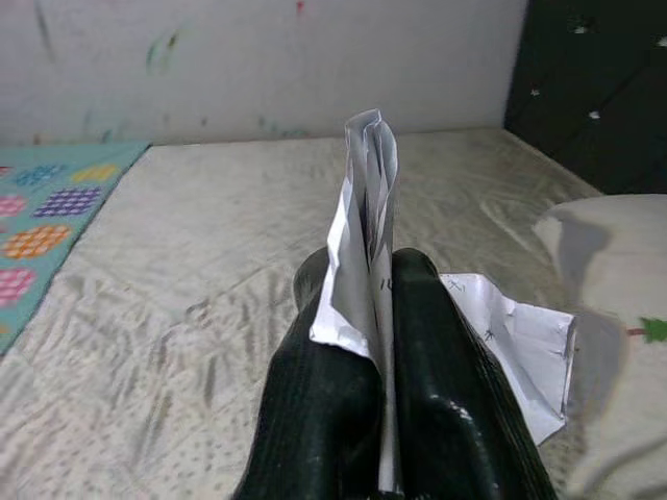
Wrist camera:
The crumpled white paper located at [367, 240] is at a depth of 8 centimetres.
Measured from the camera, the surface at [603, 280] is 59 centimetres away.
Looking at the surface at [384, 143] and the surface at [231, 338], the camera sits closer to the surface at [384, 143].
